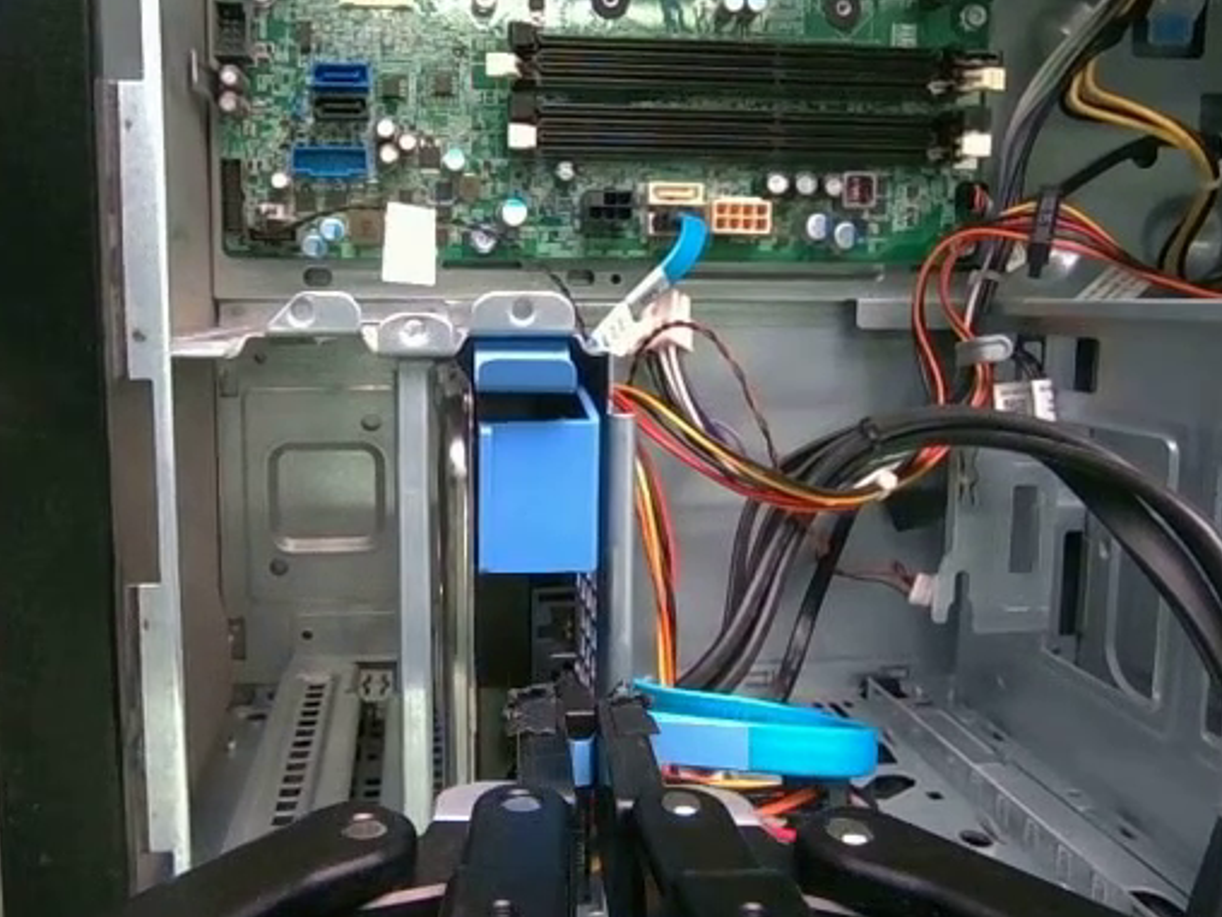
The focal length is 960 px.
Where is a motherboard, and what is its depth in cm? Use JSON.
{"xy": [559, 25], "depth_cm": 30.3}
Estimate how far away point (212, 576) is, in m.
0.301
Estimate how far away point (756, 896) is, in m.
0.090
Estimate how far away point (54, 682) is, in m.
0.146
